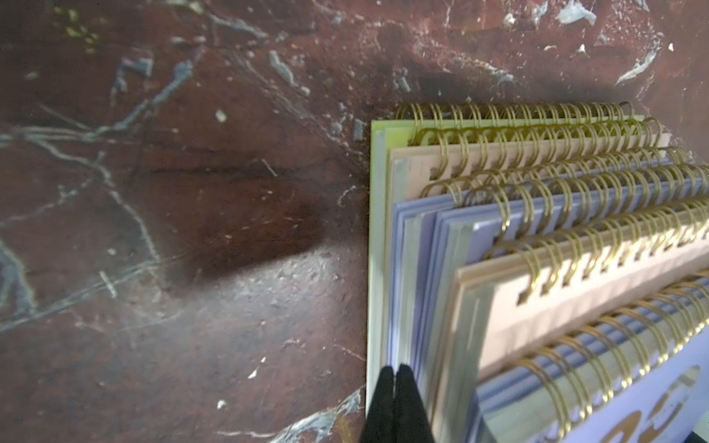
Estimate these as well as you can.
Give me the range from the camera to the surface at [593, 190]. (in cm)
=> approx. 9.5 cm
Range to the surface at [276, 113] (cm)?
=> approx. 10.7 cm
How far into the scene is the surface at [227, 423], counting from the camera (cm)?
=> approx. 14.5 cm
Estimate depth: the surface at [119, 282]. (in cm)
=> approx. 11.2 cm
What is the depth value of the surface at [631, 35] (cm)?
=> approx. 14.5 cm
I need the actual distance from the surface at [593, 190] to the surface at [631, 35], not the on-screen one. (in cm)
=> approx. 11.5 cm
